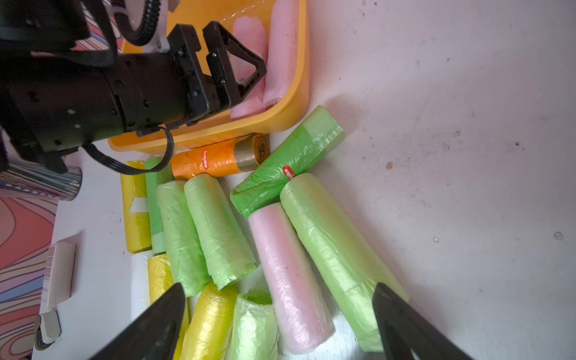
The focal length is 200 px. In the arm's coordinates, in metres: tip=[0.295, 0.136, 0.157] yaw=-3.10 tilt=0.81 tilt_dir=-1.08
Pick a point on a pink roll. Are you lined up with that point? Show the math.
Pink roll: pixel (286, 264)
Going straight down, the gripper lands at: (326, 265)
Error right in the image ≈ -0.040 m
Error up in the image ≈ -0.001 m
Image right, in the arm's axes = (cos(yaw), sin(yaw)) = (cos(-3.10), sin(-3.10)) = (-0.999, -0.042)
Image up, in the arm's axes = (-sin(yaw), cos(yaw)) = (0.042, -0.999)
Move = error right · image right + error up · image up = -0.040 · (-0.999, -0.042) + (-0.001) · (0.042, -0.999) = (0.040, 0.003) m
New position = tip + move = (0.295, 0.136) + (0.040, 0.003) = (0.335, 0.139) m
Length of the move = √(0.040² + 0.003²) = 0.040 m
Lined up (within 0.02 m)? 0.040 ≥ 0.02, so no
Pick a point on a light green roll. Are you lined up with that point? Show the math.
Light green roll: pixel (336, 246)
Going straight down, the gripper lands at: (326, 265)
Error right in the image ≈ 0.011 m
Error up in the image ≈ 0.017 m
Image right, in the arm's axes = (cos(yaw), sin(yaw)) = (cos(-3.10), sin(-3.10)) = (-0.999, -0.042)
Image up, in the arm's axes = (-sin(yaw), cos(yaw)) = (0.042, -0.999)
Move = error right · image right + error up · image up = 0.011 · (-0.999, -0.042) + 0.017 · (0.042, -0.999) = (-0.010, -0.017) m
New position = tip + move = (0.295, 0.136) + (-0.010, -0.017) = (0.285, 0.119) m
Length of the move = √((-0.010)² + (-0.017)²) = 0.01972 m
Lined up (within 0.02 m)? 0.01972 < 0.02, so yes
